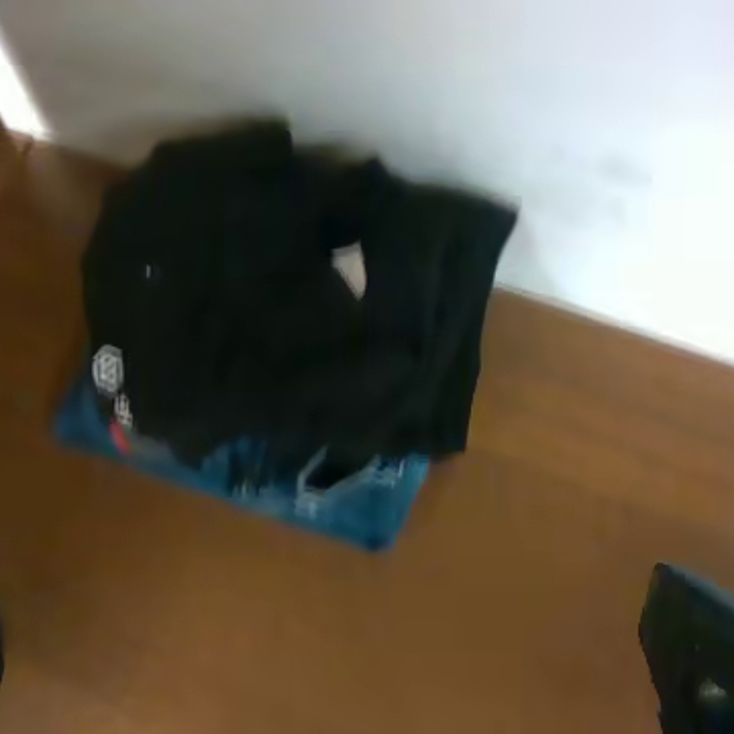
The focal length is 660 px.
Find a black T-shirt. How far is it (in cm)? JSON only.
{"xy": [284, 306], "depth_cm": 40.8}
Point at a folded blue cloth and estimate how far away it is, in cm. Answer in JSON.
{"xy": [337, 490], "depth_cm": 46.1}
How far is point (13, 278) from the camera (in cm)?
59.7
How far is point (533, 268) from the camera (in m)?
0.556
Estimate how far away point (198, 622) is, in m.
0.483
